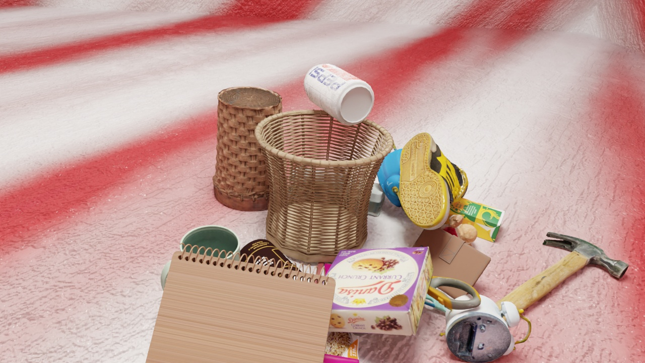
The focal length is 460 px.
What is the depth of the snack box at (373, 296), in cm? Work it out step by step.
Opposite edges: (327, 275), (432, 275)
Real size across the line of sight ~ 14.8 cm
Apparent size = 432 - 327 = 105 px
Distance = focal length * real size / apparent size = 460 * 14.8 / 105 = 64.8 cm
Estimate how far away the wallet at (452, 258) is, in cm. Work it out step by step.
Opposite edges: (415, 242), (475, 282)
Real size across the line of sight ~ 12.1 cm
Apparent size = sqrt((475 - 415)**2 + (282 - 242)**2) = 72 px
Distance = focal length * real size / apparent size = 460 * 12.1 / 72 = 77.3 cm
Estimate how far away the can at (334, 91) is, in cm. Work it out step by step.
Opposite edges: (305, 75), (370, 112)
Real size across the line of sight ~ 13.2 cm
Apparent size = sqrt((370 - 305)**2 + (112 - 75)**2) = 75 px
Distance = focal length * real size / apparent size = 460 * 13.2 / 75 = 81.0 cm
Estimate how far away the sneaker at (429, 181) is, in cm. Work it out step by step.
Opposite edges: (400, 155), (449, 209)
Real size across the line of sight ~ 13.2 cm
Apparent size = sqrt((449 - 400)**2 + (209 - 155)**2) = 73 px
Distance = focal length * real size / apparent size = 460 * 13.2 / 73 = 83.2 cm
